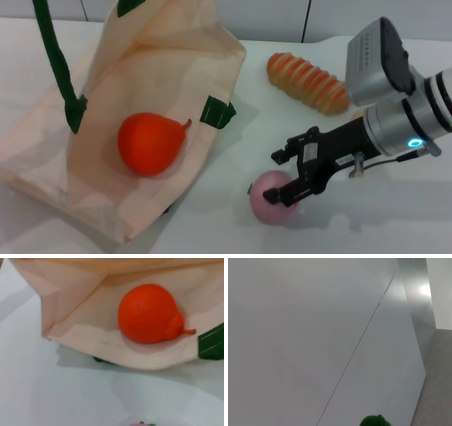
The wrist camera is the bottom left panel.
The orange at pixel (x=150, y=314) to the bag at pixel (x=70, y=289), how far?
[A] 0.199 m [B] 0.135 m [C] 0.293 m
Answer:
B
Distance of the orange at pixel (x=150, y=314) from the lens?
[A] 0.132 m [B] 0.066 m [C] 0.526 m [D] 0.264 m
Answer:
D
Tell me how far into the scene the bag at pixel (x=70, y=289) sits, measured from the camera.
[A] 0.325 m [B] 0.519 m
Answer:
A
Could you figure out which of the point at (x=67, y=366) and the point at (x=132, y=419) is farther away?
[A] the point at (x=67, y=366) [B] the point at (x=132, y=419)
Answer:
A
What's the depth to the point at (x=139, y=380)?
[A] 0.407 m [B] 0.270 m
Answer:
B
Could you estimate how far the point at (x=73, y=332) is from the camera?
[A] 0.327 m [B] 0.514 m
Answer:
A
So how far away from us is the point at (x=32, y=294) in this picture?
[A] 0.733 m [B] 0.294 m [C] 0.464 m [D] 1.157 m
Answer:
C
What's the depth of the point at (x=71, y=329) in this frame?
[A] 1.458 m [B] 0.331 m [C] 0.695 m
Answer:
B
